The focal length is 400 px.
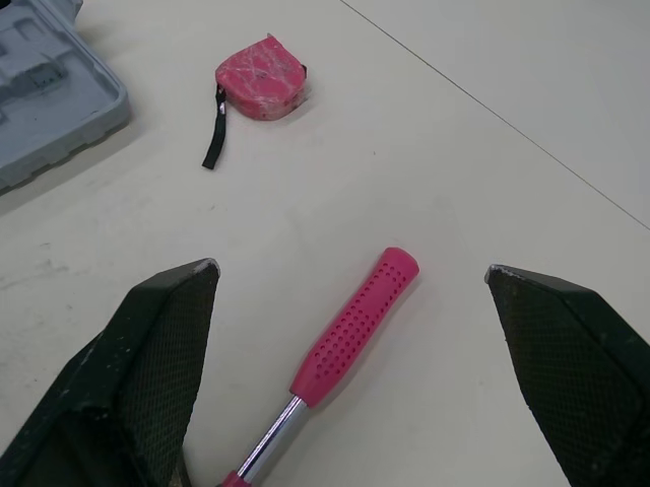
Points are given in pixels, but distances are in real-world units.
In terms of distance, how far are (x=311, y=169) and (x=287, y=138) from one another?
31 millimetres

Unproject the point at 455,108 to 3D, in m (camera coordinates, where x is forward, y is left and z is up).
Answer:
(0.313, -0.102, 0.110)

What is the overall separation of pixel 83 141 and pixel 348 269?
0.188 metres

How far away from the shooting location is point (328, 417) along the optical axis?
0.684 feet

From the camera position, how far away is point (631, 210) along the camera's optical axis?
289 millimetres

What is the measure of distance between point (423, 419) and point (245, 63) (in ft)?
0.861

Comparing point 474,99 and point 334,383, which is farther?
point 474,99

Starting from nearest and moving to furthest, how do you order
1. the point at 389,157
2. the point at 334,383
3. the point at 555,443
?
the point at 555,443 → the point at 334,383 → the point at 389,157

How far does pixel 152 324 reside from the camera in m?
0.065

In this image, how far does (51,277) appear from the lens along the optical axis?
0.225 m

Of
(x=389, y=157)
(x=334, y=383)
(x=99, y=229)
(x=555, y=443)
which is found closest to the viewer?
(x=555, y=443)

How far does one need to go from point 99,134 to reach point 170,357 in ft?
0.786

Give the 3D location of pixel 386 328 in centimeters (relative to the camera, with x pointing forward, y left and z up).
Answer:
(23.1, -3.5, -4.8)

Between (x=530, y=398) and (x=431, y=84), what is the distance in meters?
0.292

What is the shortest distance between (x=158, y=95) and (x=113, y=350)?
271 millimetres

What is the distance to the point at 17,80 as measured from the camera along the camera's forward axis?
260 mm

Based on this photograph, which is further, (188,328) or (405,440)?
(405,440)

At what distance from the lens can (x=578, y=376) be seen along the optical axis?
6.8 centimetres

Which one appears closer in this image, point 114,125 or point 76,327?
point 76,327

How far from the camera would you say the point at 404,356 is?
0.740 feet

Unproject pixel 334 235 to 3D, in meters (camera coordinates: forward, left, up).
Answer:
(0.254, -0.005, 0.006)

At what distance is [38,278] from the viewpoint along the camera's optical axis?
22.4cm

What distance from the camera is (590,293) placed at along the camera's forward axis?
7.3 cm
